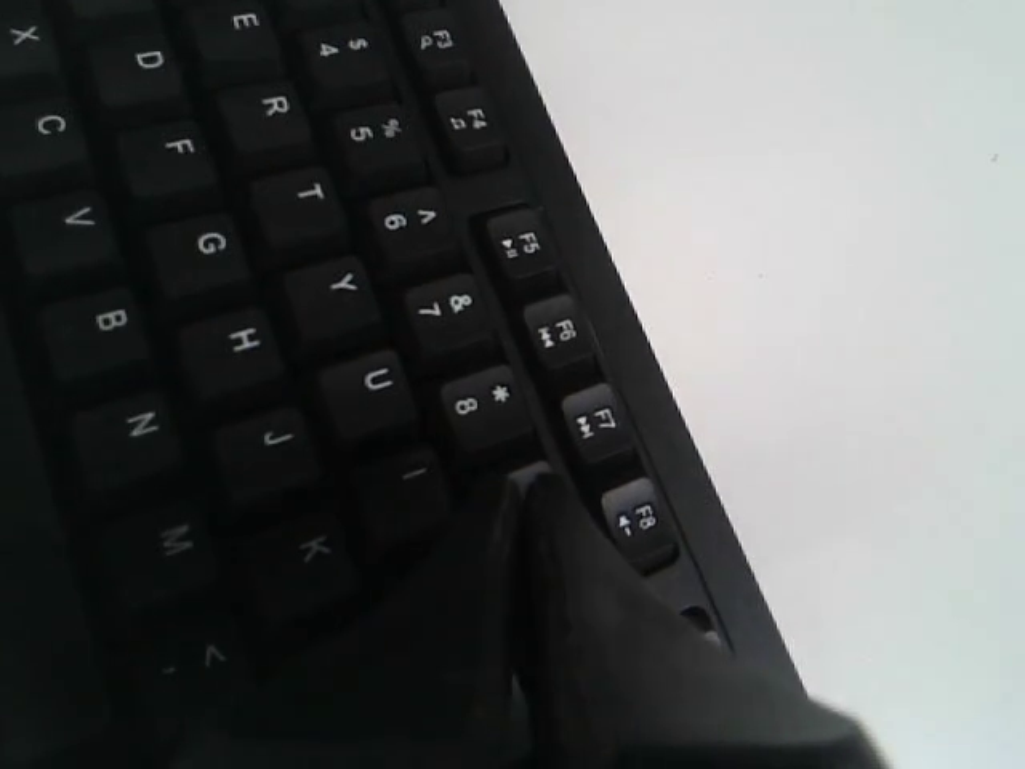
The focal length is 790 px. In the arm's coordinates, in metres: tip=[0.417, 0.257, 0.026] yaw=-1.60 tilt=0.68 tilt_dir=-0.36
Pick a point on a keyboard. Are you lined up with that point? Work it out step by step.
Keyboard: pixel (311, 292)
Where the gripper would land, going straight down: (492, 573)
Offset right in the picture ≈ -0.034 m
Offset up in the picture ≈ 0.048 m
Picture right, in the arm's axes = (cos(yaw), sin(yaw)) = (cos(-1.60), sin(-1.60)) = (-0.029, -1.000)
Picture up, in the arm's axes = (-sin(yaw), cos(yaw)) = (1.000, -0.029)
Move = offset right * picture right + offset up * picture up = -0.034 * (-0.029, -1.000) + 0.048 * (1.000, -0.029) = (0.049, 0.033) m
Target = tip + move = (0.417, 0.257) + (0.049, 0.033) = (0.466, 0.290) m
Distance to move = sqrt(0.049^2 + 0.033^2) = 0.059 m
Lined up (within 0.02 m)? 0.059 >= 0.02, so no
